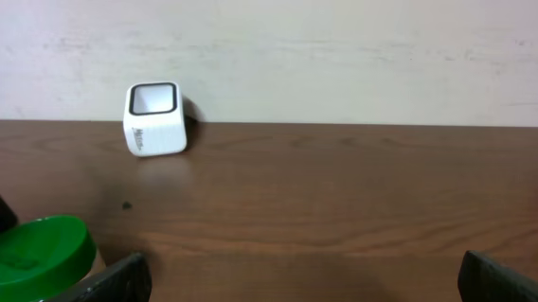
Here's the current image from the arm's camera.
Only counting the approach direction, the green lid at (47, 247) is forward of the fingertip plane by 0.095 meters.
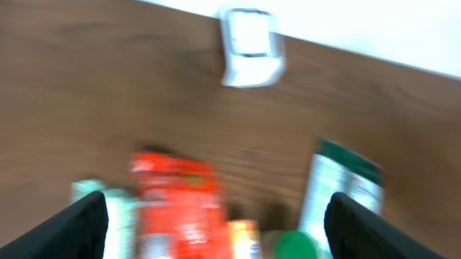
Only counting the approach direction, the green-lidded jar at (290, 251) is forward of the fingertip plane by 0.181 meters.
